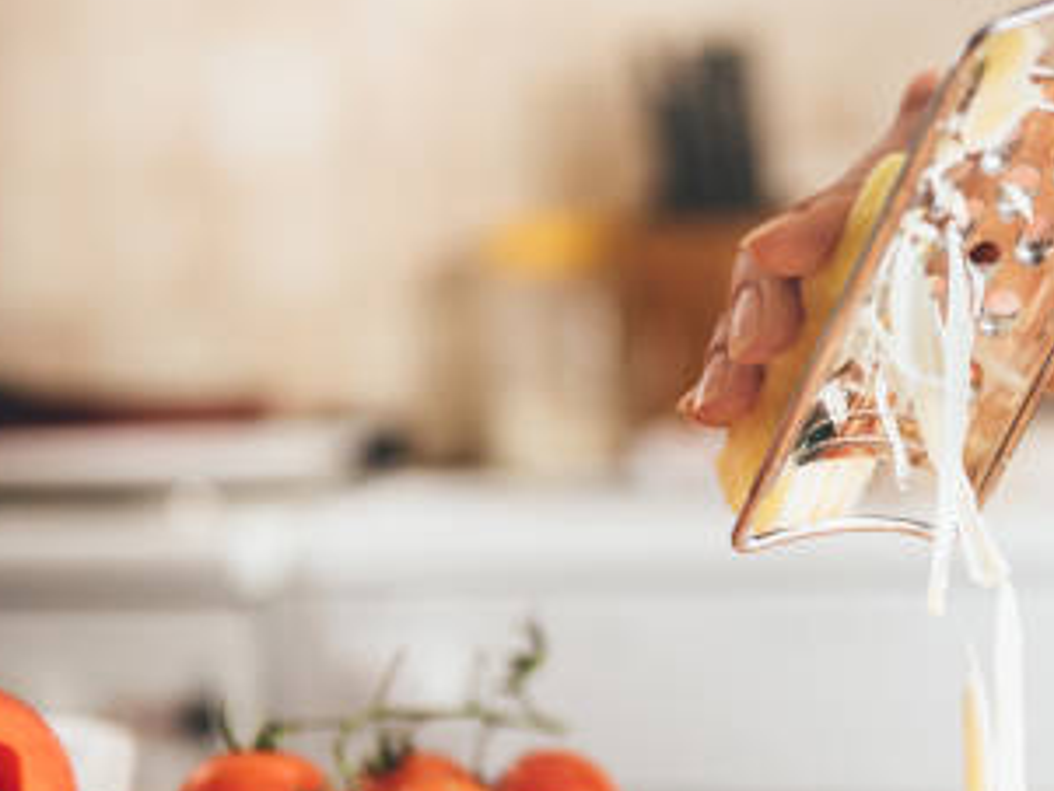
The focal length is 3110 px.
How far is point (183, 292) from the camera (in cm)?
178.3
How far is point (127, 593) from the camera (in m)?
1.465
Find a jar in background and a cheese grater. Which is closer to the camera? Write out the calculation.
Jar in background: at (551, 344), depth ≈ 164.4 cm
Cheese grater: at (1006, 232), depth ≈ 62.9 cm
Compare the depths: 62.9 < 164.4
Answer: cheese grater
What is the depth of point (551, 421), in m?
1.651
